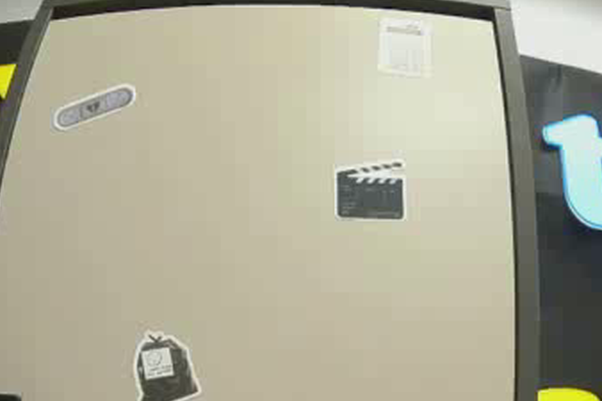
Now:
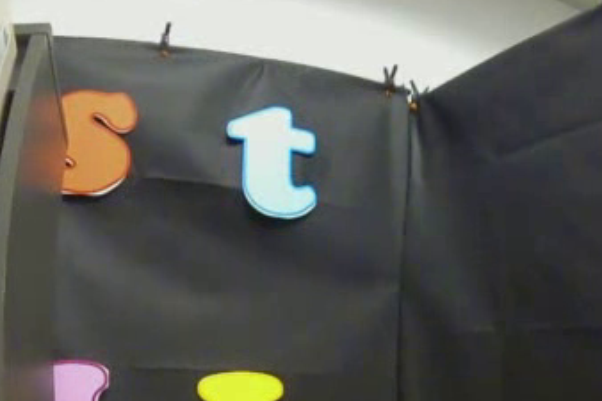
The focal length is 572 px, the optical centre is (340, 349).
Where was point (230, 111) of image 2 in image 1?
[541, 116]
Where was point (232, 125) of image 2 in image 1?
[547, 131]
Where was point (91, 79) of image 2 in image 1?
hidden
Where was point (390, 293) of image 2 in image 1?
out of view
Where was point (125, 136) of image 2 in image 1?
hidden
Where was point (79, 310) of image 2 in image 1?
hidden
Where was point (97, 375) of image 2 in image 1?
hidden
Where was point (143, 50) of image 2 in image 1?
hidden
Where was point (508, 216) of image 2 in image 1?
out of view
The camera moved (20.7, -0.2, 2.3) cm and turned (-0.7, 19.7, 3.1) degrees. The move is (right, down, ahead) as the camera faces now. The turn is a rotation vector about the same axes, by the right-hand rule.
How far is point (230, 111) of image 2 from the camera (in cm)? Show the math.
Match in image 1: (541, 116)
Lens distortion: too large to triangulate
Depth by eye ≈ 93.8 cm
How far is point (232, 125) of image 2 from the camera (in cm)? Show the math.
Match in image 1: (547, 131)
Lens distortion: too large to triangulate
Depth by eye ≈ 92.8 cm
